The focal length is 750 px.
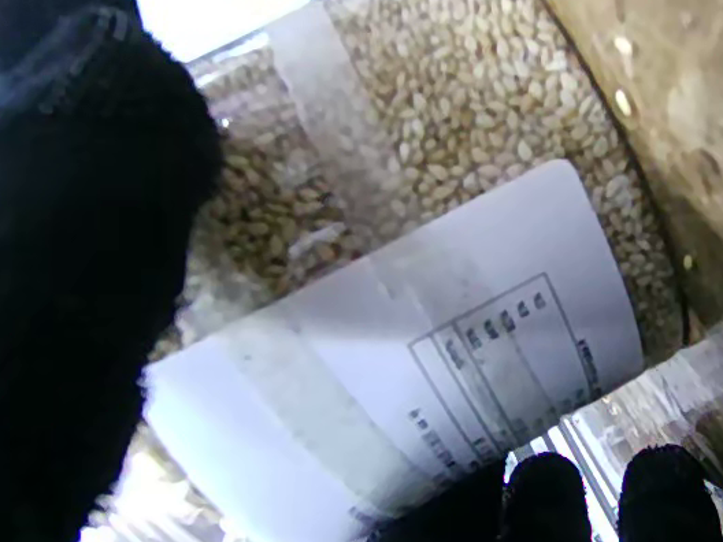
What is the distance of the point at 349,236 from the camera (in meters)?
0.09

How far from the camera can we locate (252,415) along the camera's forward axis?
0.10 meters

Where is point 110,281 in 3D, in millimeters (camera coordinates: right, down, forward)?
(-20, 1, 66)

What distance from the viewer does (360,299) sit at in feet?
0.30

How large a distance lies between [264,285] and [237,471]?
1.00 inches

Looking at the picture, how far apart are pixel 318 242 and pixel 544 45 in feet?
0.13

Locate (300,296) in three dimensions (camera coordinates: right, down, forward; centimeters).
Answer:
(-0.7, 0.3, 9.4)

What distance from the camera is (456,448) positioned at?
105 millimetres

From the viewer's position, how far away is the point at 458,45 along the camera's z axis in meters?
0.10

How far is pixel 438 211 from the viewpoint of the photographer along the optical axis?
3.62 inches

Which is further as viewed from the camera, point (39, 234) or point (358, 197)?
point (358, 197)

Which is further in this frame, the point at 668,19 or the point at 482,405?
the point at 482,405

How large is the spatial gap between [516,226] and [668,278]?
0.02 m

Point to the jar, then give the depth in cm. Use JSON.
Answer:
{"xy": [438, 181], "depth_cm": 9.2}

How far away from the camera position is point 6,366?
60 mm

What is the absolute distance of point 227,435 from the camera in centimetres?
9.9
